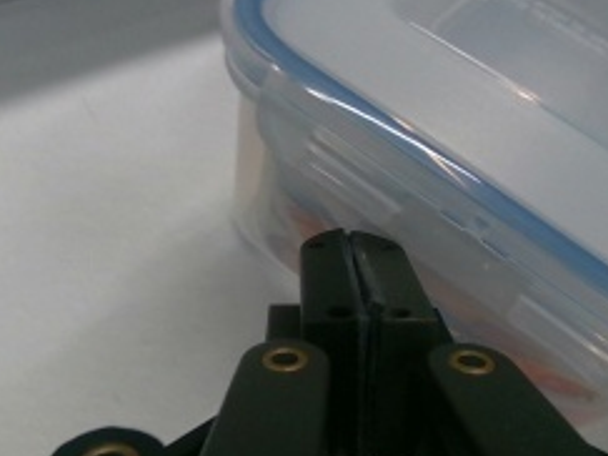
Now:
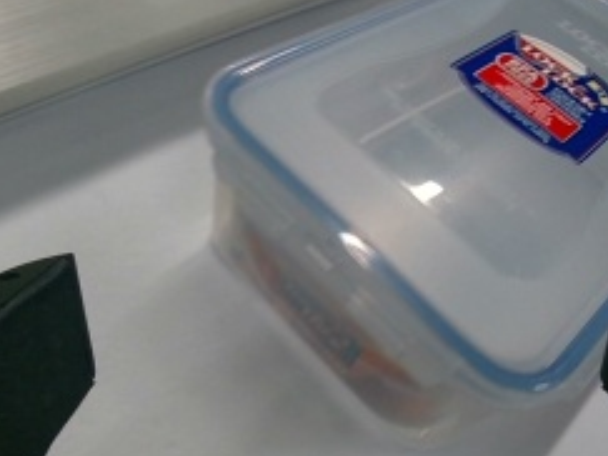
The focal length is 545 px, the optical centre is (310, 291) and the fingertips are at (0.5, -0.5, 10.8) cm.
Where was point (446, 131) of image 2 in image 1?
[570, 14]
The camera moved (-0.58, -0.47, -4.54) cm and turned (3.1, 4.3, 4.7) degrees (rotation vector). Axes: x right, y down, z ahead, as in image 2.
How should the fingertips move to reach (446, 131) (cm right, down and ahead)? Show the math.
In image 1: (570, 14)
Lens distortion: small
With the camera's turn undone = (570, 14) rotated by (-3.1, -4.3, -4.7) degrees = (495, 40)
Shift in y = 40 - 131 = -91 px
Pixels from centre = 40 - 291 = -251 px
Depth = (focal length * move down - pixels from centre * move ahead) / shift = (545 * (-0.47) - (-251) * (-4.54)) / (-91) = (-256.15 - 1139.54) / (-91) = -1395.69 / (-91) = 15.3 cm
Right of the camera = (x - centre x) * depth / focal length = (446 - 310) * 15.3 / 545 = 3.8 cm
Down from the camera = (y - centre y) * depth / focal length = (131 - 291) * 15.3 / 545 = -4.5 cm
From the fingertips = (right, down, depth) - fingertips = (3.8, -4.5, 15.3) - (0.5, -0.5, 10.8) = (3.3, -4.0, 4.5) cm
If I closed now, would that point be between the fingertips? no
